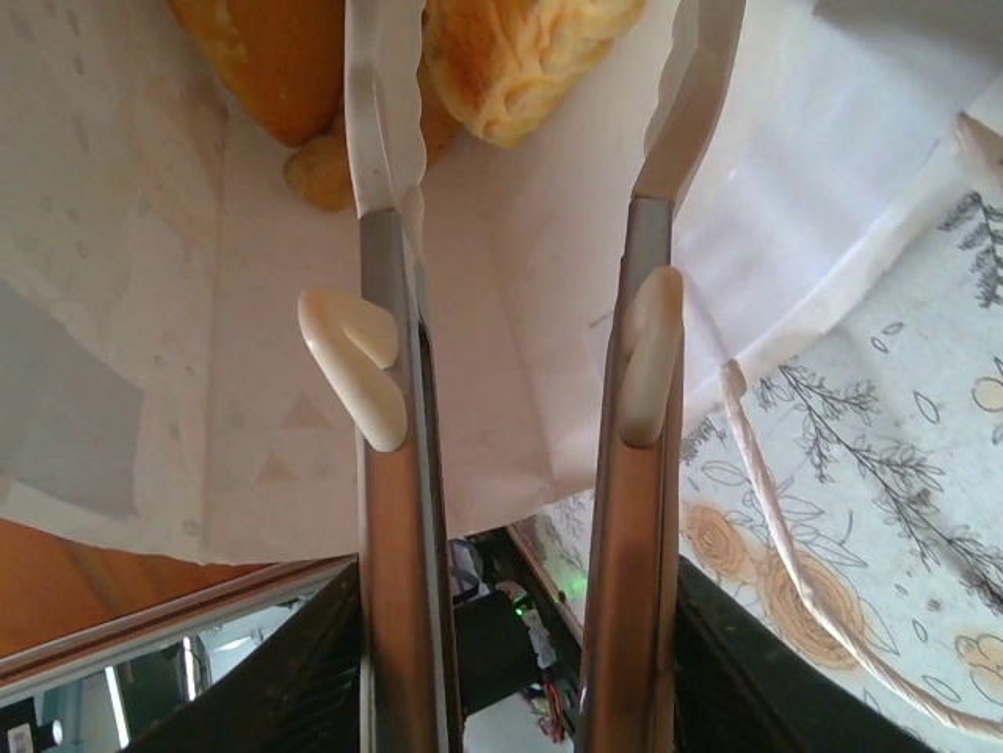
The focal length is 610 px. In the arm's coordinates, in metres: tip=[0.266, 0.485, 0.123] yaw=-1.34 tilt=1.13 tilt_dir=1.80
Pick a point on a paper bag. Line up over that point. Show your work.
Paper bag: pixel (176, 427)
Going straight down, the gripper lands at: (952, 422)
Gap right in the image ≈ -0.126 m
Gap up in the image ≈ -0.024 m
Image right, in the arm's axes = (cos(yaw), sin(yaw)) = (cos(-1.34), sin(-1.34)) = (0.229, -0.973)
Image up, in the arm's axes = (-sin(yaw), cos(yaw)) = (0.973, 0.229)
Move = gap right × image right + gap up × image up = -0.126 × (0.229, -0.973) + (-0.024) × (0.973, 0.229) = (-0.052, 0.117) m
New position = tip + move = (0.266, 0.485) + (-0.052, 0.117) = (0.214, 0.602) m
Distance to move = √((-0.052)² + 0.117²) = 0.128 m
Lined up already (within 0.02 m)? 0.128 ≥ 0.02, so no
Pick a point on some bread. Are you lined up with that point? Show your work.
Bread: pixel (276, 50)
Going straight down, the gripper lands at: (952, 422)
Gap right in the image ≈ -0.202 m
Gap up in the image ≈ 0.081 m
Image right, in the arm's axes = (cos(yaw), sin(yaw)) = (cos(-1.34), sin(-1.34)) = (0.229, -0.973)
Image up, in the arm's axes = (-sin(yaw), cos(yaw)) = (0.973, 0.229)
Move = gap right × image right + gap up × image up = -0.202 × (0.229, -0.973) + 0.081 × (0.973, 0.229) = (0.033, 0.215) m
New position = tip + move = (0.266, 0.485) + (0.033, 0.215) = (0.299, 0.700) m
Distance to move = √(0.033² + 0.215²) = 0.218 m
Lined up (within 0.02 m)? 0.218 ≥ 0.02, so no
